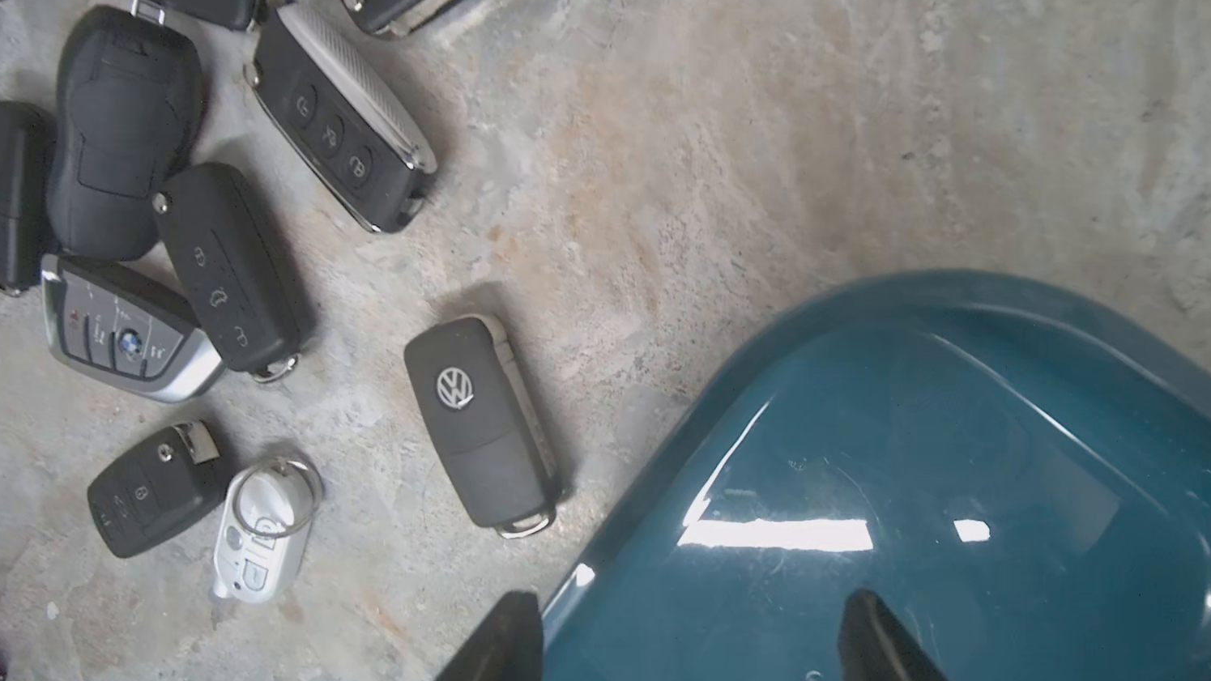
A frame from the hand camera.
Measure one of the car keys for me, longest side.
Answer: 0.079 m
distance camera the car keys
Answer: 0.178 m
